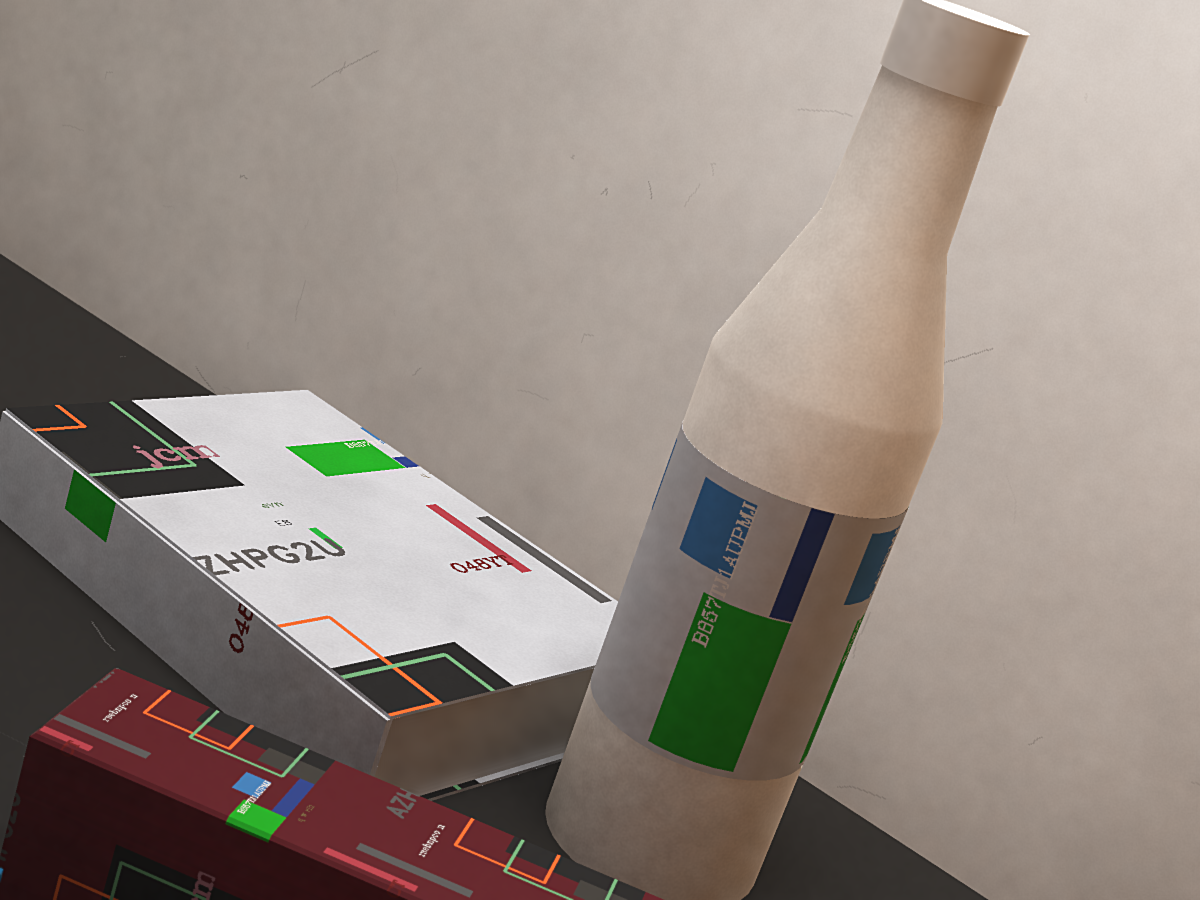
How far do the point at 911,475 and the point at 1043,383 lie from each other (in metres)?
0.291

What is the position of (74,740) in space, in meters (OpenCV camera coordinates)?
(-0.106, 0.059, 0.381)

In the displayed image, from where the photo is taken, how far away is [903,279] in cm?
43.8

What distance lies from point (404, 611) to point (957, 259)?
321 mm

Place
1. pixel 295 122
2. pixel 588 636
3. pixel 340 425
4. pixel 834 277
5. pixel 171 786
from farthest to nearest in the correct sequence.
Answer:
1. pixel 295 122
2. pixel 340 425
3. pixel 588 636
4. pixel 834 277
5. pixel 171 786

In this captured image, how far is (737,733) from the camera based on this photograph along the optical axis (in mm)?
466

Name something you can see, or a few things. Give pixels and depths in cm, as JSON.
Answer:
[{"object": "bottle", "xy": [785, 491], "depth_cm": 44.4}]

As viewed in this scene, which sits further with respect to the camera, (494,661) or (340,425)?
(340,425)

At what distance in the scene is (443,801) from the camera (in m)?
0.495

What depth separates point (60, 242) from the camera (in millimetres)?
1060

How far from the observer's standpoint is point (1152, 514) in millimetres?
707

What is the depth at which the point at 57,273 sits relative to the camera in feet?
3.490

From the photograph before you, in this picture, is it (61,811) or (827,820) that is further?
(827,820)

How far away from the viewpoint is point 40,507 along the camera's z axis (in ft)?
1.797

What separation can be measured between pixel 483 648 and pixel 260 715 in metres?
0.062

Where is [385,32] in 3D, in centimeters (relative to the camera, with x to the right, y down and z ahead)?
(-10.3, -20.0, 90.4)

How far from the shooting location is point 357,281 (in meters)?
0.931

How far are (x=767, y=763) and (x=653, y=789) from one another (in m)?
0.029
